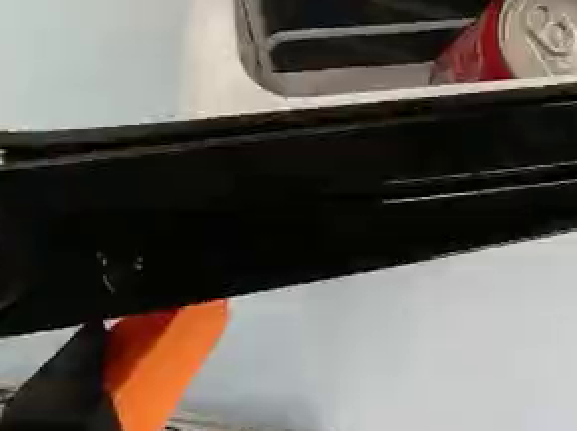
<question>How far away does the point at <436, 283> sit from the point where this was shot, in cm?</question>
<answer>90.5</answer>
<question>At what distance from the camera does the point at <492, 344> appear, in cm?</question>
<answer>90.5</answer>
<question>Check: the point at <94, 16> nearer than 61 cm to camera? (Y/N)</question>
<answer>N</answer>
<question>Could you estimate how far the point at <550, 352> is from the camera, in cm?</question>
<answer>90.3</answer>
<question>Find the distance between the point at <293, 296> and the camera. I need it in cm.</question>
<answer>90.9</answer>
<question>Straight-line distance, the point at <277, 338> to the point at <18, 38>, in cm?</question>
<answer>67.1</answer>
